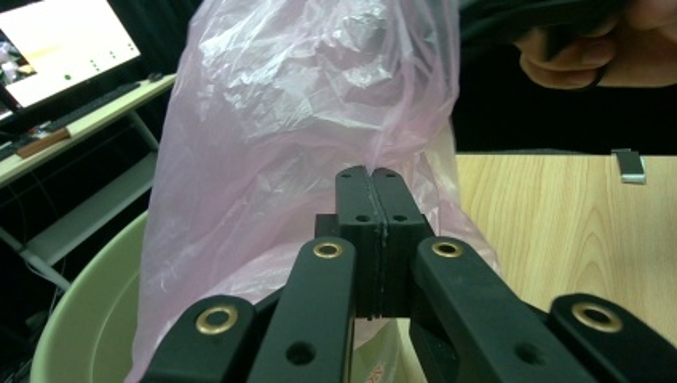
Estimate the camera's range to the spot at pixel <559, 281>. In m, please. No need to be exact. 0.33
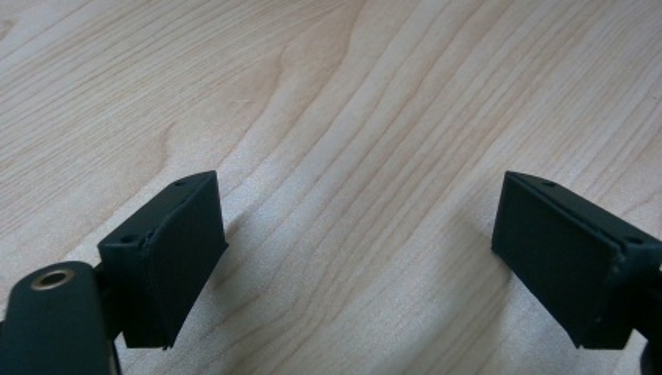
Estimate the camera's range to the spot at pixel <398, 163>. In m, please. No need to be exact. 0.11
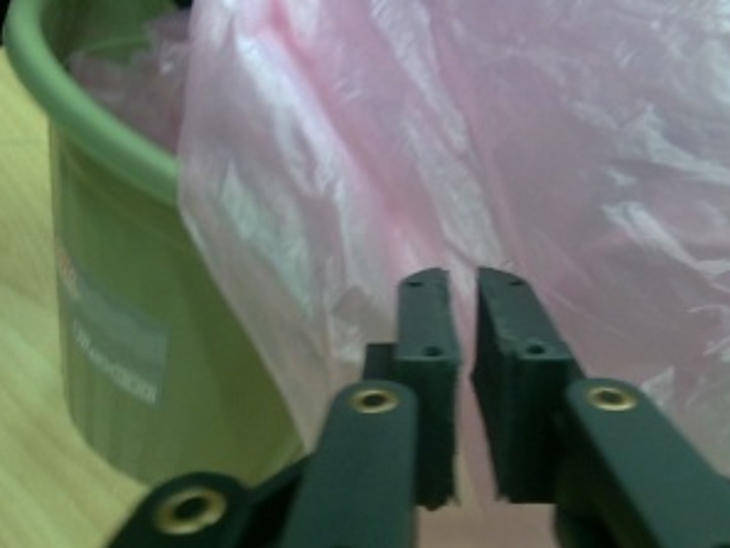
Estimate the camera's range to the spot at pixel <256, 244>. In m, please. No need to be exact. 0.14
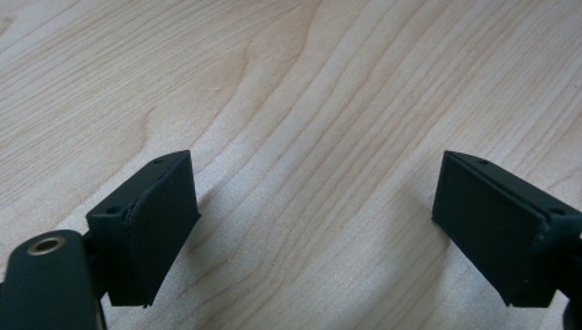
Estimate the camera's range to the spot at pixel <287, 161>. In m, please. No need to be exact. 0.11
